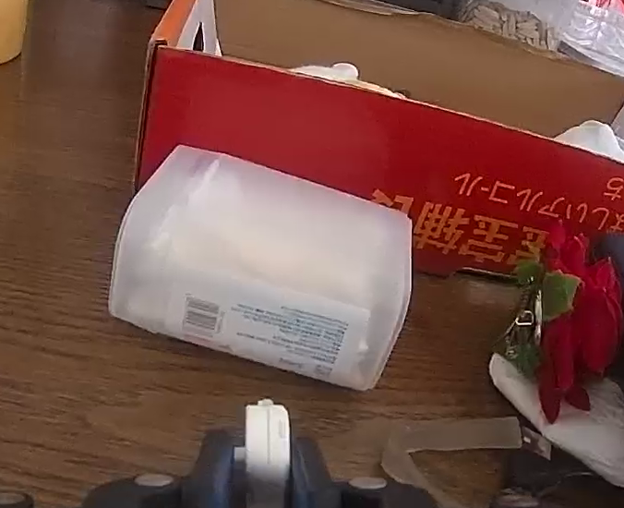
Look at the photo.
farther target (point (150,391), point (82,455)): point (150,391)
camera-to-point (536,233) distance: 271 millimeters
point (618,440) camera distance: 191 millimeters
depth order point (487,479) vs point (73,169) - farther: point (73,169)
